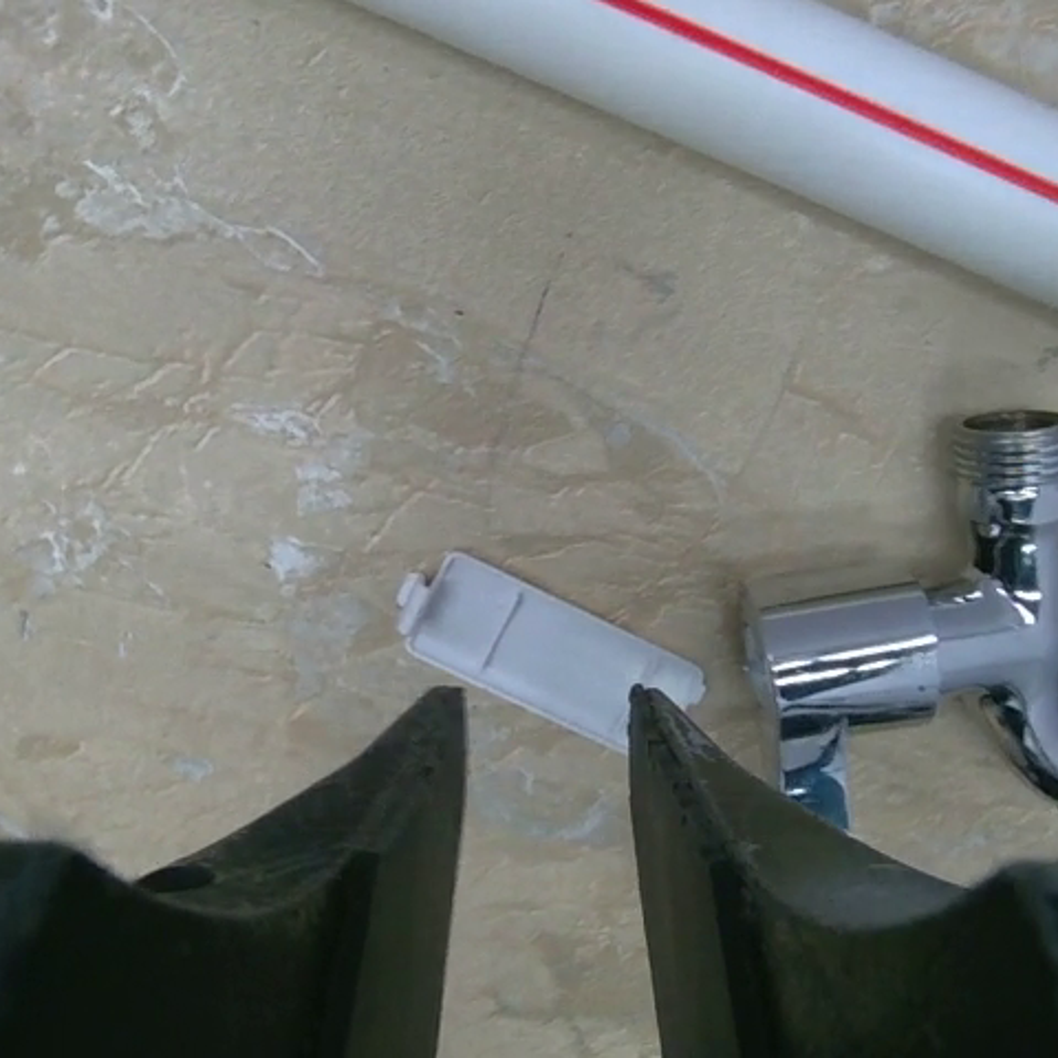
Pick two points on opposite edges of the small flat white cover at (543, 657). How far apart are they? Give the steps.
Real size ≈ 2.4 cm
Edge pixels: (520, 706), (570, 603)
Size in the image = √((570 − 520)² + (706 − 603)²) = 114 px
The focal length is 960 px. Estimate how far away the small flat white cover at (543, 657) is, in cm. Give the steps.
Depth = focal length × real size ÷ size in the image = 960 × 2.4 ÷ 114 = 20.2 cm
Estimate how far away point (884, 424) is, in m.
0.173
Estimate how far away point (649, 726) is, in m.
0.122
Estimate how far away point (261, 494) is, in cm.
18.3
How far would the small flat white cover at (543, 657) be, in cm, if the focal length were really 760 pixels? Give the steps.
Depth = focal length × real size ÷ size in the image = 760 × 2.4 ÷ 114 = 16.0 cm
